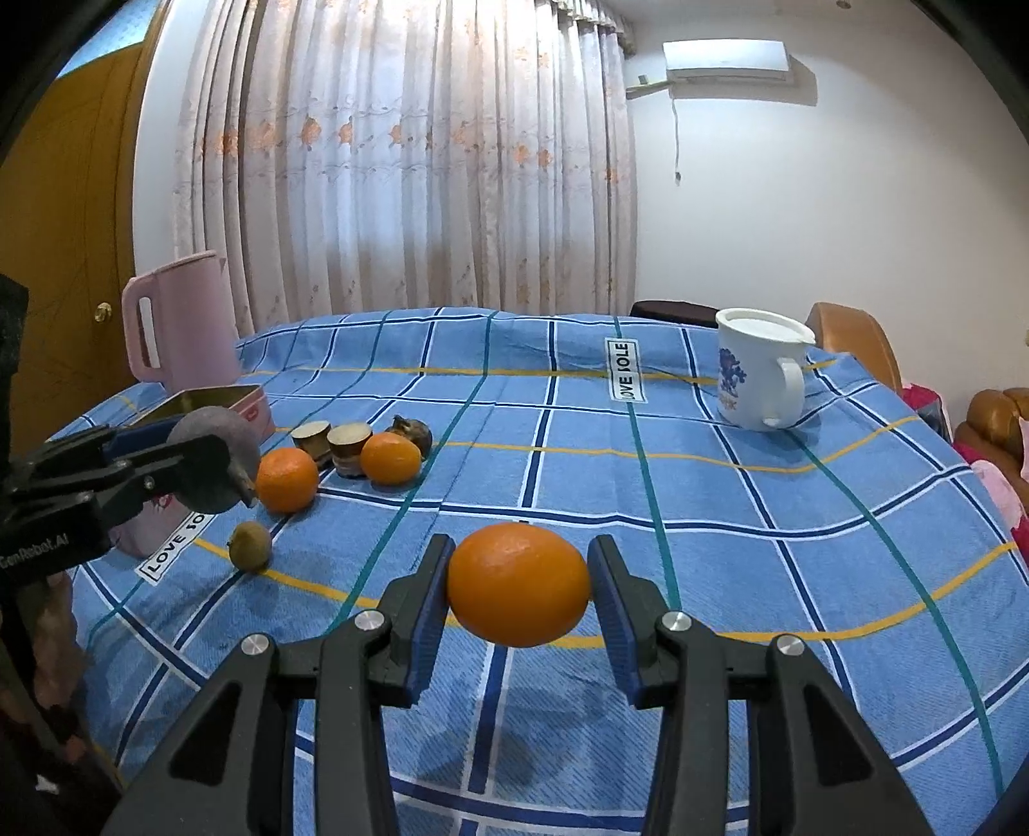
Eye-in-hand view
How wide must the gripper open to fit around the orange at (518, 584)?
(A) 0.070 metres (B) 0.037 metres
B
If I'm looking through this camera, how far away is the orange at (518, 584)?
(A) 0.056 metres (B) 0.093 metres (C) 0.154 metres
B
